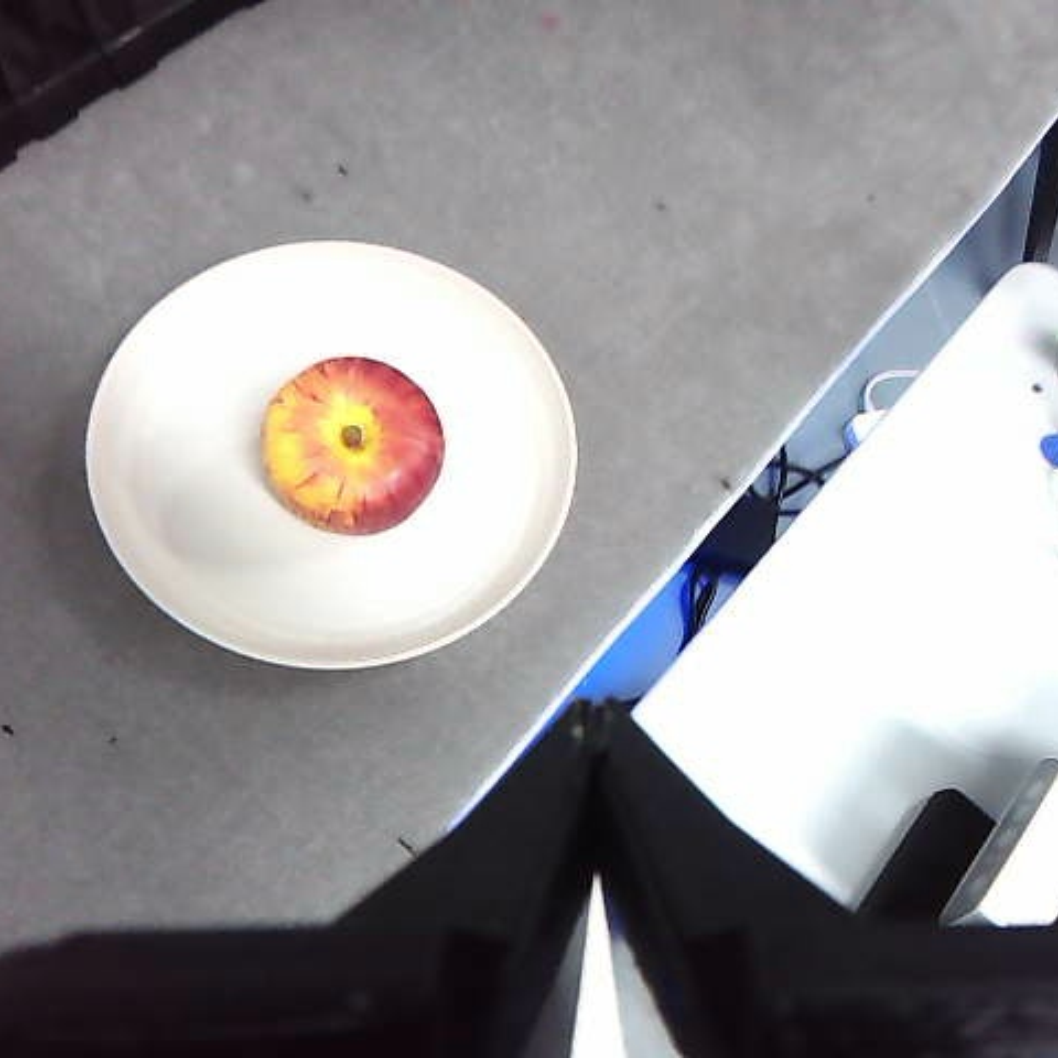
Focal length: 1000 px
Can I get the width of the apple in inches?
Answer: 2.7 in
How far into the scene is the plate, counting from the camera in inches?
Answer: 16.3 in
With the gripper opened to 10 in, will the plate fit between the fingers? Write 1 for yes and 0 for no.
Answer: 1
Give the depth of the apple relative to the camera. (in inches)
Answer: 15.3 in
